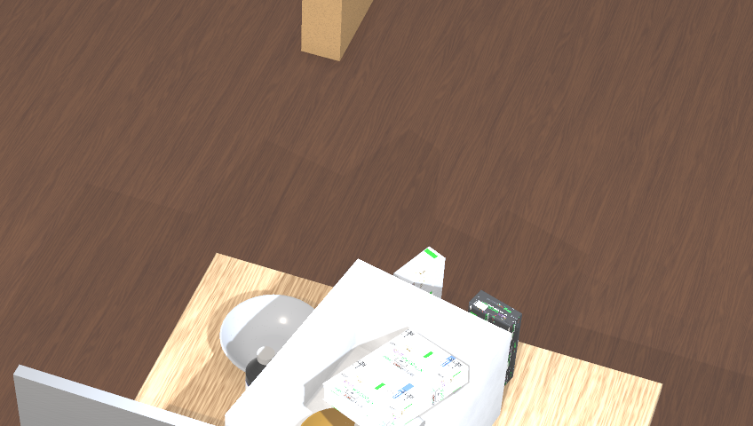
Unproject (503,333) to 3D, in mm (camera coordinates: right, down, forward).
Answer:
(210, 199, 3246)

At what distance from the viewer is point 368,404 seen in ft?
10.413

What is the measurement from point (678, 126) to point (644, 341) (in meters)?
0.736

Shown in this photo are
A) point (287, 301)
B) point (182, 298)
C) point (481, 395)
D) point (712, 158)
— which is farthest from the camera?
point (712, 158)

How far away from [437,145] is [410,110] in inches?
5.51

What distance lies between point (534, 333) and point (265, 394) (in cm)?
143.0

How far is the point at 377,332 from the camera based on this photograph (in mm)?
3437

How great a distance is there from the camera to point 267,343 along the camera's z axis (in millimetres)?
3487

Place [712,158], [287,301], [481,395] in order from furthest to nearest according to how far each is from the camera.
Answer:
[712,158] > [287,301] > [481,395]

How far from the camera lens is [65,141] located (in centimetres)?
489.5

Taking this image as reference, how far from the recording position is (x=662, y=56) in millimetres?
5208

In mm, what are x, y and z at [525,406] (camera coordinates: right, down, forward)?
(260, 337, 3421)

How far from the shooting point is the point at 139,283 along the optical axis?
4.584 m

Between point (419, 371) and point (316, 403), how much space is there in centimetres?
25.0

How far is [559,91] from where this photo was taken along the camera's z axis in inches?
200.65

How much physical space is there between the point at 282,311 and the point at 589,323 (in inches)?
48.87

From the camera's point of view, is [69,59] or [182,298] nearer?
[182,298]

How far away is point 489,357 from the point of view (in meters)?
3.209

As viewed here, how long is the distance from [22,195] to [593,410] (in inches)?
73.49

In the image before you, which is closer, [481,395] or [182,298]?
[481,395]

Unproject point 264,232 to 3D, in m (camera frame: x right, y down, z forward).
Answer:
(-0.270, 0.046, 4.713)

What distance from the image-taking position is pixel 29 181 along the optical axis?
4.796 m
